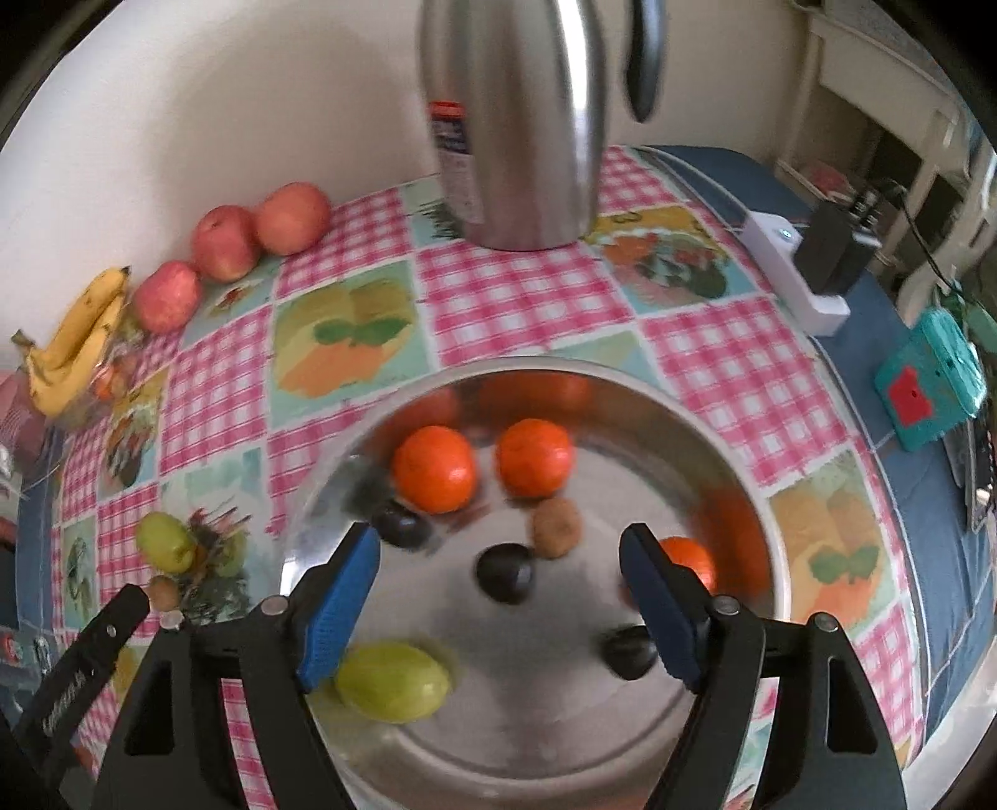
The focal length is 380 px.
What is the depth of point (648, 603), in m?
0.090
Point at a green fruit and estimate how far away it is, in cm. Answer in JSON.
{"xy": [393, 683], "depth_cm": 12.5}
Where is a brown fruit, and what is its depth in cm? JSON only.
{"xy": [556, 527], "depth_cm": 15.8}
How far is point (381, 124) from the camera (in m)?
0.266
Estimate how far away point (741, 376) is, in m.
0.202
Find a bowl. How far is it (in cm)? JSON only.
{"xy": [561, 736], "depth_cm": 13.6}
